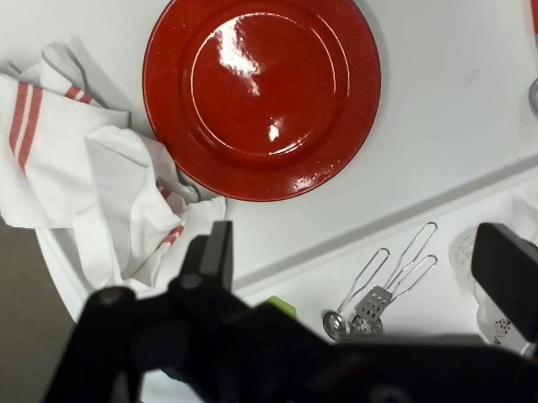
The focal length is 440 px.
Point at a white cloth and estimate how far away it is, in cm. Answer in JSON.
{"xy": [86, 177], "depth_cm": 49.2}
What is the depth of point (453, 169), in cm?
51.6
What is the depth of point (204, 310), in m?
0.11
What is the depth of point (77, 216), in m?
0.49
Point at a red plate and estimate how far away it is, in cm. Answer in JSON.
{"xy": [263, 63], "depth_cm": 48.5}
